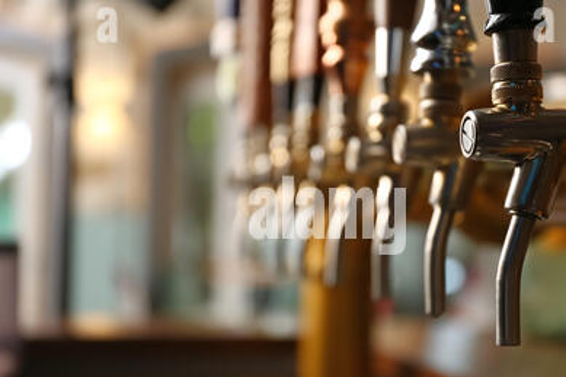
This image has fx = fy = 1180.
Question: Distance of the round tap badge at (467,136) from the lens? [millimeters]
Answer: about 698 millimeters

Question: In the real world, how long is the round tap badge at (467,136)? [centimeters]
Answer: about 2.4 centimeters

